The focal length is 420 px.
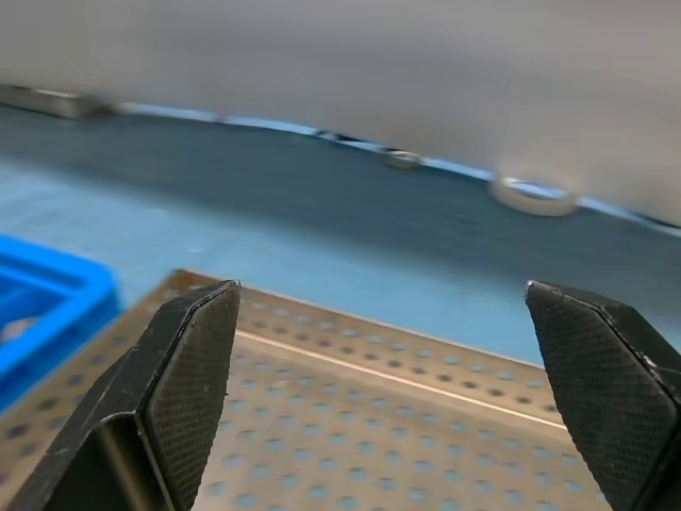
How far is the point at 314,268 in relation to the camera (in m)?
0.331

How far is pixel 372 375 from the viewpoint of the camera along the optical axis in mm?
250

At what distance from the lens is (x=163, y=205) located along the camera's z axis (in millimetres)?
403

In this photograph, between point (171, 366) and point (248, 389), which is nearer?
point (171, 366)

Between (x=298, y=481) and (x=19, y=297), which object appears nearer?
(x=298, y=481)

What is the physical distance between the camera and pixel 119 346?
0.683ft

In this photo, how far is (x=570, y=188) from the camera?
18.04 inches

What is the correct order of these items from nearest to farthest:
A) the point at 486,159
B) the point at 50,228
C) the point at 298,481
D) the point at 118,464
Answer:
the point at 118,464
the point at 298,481
the point at 50,228
the point at 486,159

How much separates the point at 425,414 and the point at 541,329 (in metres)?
0.154

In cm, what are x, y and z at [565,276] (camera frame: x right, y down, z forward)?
(19.5, 1.6, 34.7)

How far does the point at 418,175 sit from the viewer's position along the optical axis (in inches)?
19.84

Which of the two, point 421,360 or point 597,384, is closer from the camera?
point 597,384

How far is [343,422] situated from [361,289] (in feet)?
0.366

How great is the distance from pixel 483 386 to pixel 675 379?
0.188 m

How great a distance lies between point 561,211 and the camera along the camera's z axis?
43.7 cm

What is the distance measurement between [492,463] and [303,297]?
0.511 feet

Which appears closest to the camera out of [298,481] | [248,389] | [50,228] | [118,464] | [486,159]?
[118,464]

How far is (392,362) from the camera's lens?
0.247 metres

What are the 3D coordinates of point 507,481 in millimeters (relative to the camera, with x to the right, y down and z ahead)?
(85, 110, 203)

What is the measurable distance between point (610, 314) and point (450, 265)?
10.95 inches

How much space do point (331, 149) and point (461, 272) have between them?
0.933ft

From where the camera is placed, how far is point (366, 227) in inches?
15.49

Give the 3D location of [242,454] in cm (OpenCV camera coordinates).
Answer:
(-4.5, 9.6, 20.4)
